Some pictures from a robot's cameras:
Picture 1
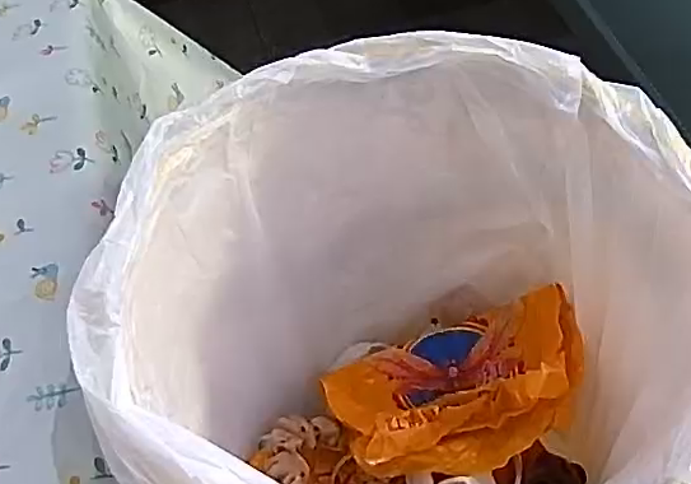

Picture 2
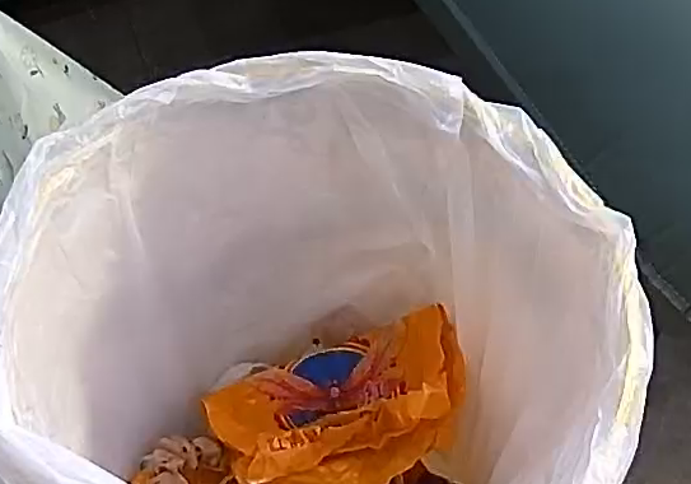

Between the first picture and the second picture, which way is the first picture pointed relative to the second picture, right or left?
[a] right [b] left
b
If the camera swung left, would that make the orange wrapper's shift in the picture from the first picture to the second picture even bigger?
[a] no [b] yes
a
